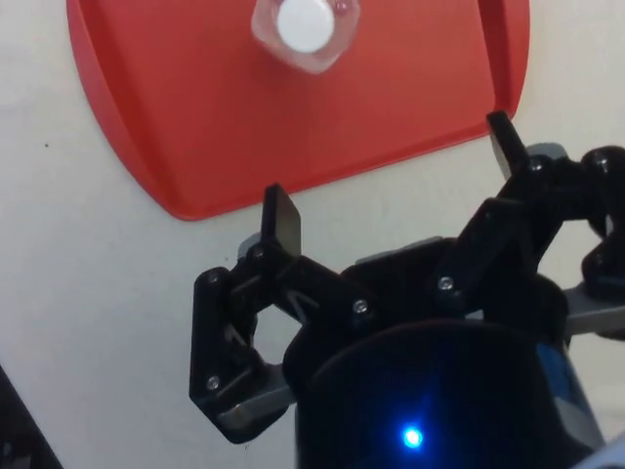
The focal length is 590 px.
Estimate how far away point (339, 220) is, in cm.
61.2
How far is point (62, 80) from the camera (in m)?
0.559
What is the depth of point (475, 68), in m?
0.553
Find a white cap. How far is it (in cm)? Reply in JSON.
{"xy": [305, 20], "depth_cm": 32.7}
